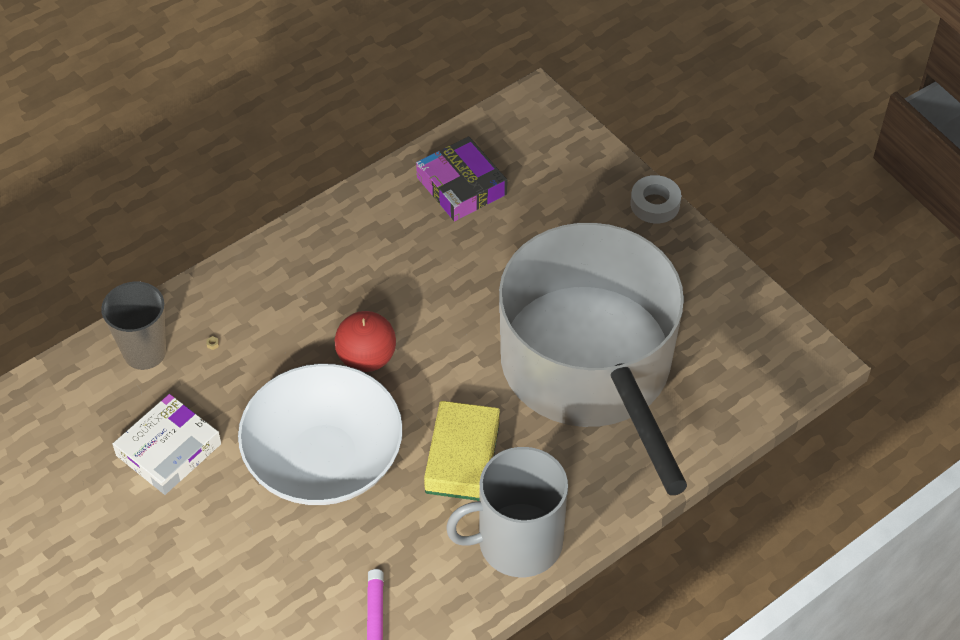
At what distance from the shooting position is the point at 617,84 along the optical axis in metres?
3.092

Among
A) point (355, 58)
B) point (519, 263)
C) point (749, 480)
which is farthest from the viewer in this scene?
point (355, 58)

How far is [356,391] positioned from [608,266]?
0.325m

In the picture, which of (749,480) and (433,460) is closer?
(433,460)

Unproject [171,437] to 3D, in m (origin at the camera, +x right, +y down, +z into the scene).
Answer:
(-0.334, 0.127, 1.911)

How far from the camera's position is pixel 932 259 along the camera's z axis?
2.866 m

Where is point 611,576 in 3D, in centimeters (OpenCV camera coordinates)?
(18.8, 36.7, 252.6)

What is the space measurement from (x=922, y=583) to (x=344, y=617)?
0.592 m

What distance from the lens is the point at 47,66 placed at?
311.2 cm

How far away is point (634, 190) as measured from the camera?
2128mm

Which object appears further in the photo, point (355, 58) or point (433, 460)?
point (355, 58)

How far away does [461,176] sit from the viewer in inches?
83.69

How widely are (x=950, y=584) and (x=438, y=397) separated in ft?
1.936

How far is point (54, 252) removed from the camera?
9.410 ft

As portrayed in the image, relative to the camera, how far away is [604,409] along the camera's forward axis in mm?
1924

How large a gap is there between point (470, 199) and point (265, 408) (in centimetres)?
37.3

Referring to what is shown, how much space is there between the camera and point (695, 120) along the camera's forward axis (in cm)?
304.2
